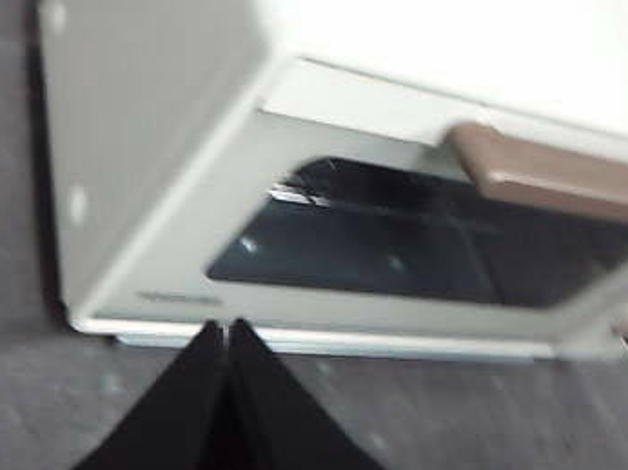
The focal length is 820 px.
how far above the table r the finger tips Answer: approx. 23.1 centimeters
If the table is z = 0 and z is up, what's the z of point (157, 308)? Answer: approx. 4.4 centimeters
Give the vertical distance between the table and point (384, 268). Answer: approx. 2.4 centimeters
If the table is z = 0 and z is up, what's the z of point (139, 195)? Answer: approx. 10.8 centimeters
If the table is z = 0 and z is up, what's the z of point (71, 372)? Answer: approx. 0.0 centimeters
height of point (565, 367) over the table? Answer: approx. 0.0 centimeters
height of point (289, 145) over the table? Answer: approx. 16.1 centimeters
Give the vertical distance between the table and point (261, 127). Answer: approx. 16.6 centimeters
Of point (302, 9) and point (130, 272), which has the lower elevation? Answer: point (130, 272)
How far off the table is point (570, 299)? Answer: approx. 8.1 centimeters
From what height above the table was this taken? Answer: approx. 32.5 centimeters
